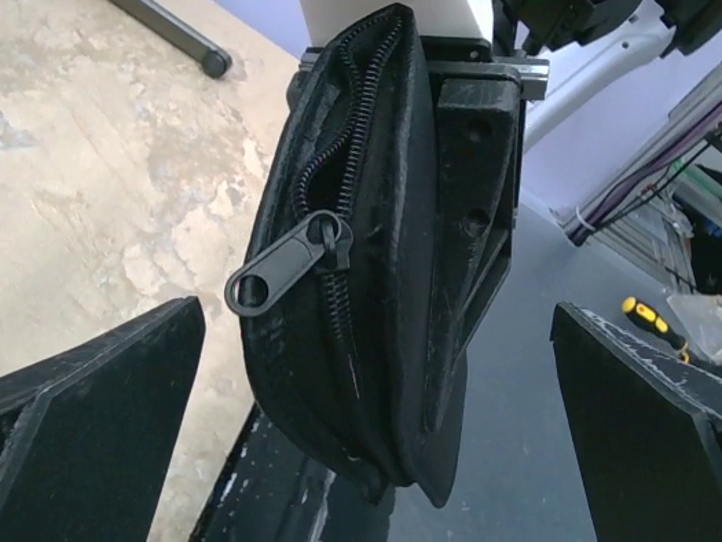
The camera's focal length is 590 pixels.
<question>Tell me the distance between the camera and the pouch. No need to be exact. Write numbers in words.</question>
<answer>Thirteen centimetres.</answer>
